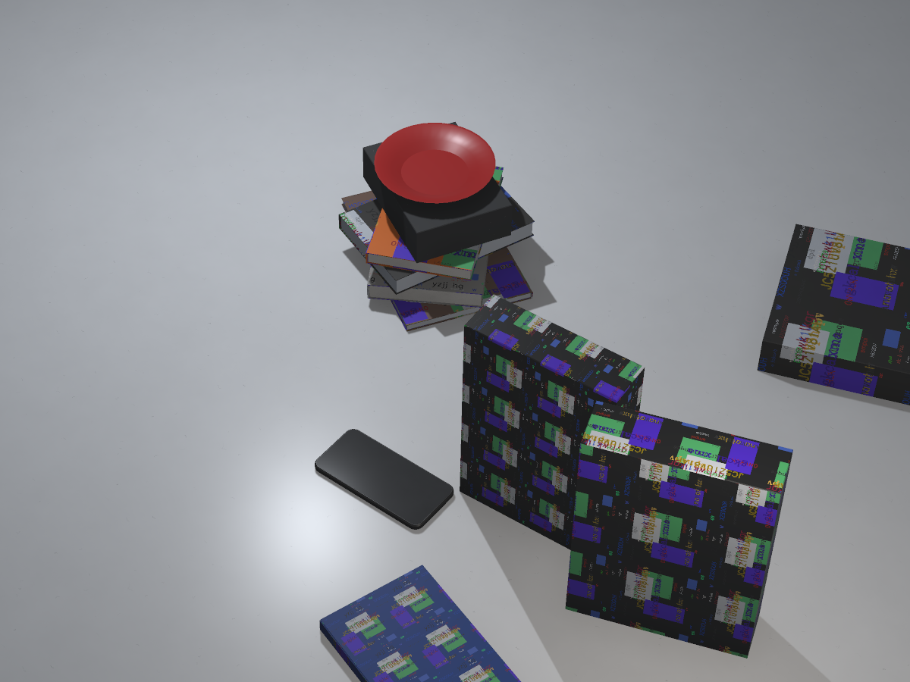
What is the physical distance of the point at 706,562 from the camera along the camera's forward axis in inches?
80.39

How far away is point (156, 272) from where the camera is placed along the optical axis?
2.508 meters

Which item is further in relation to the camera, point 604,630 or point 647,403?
point 647,403

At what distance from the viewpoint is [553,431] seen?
6.921 ft

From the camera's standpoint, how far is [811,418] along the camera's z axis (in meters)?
2.360

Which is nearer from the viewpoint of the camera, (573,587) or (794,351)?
(573,587)

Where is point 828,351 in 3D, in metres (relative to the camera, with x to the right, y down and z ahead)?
(0.427, 0.012, 2.363)

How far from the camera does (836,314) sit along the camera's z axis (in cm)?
240.4

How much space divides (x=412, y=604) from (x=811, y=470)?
0.487 meters

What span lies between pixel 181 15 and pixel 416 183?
23.60 inches

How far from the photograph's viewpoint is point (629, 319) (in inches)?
97.06

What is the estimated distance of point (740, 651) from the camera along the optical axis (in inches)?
83.65

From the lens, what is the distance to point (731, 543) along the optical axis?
6.593ft

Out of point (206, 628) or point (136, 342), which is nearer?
point (206, 628)

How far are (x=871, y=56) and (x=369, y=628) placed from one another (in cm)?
117.2

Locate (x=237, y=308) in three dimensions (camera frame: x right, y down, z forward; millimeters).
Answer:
(-259, -39, 2468)

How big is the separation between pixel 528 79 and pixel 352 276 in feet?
1.446

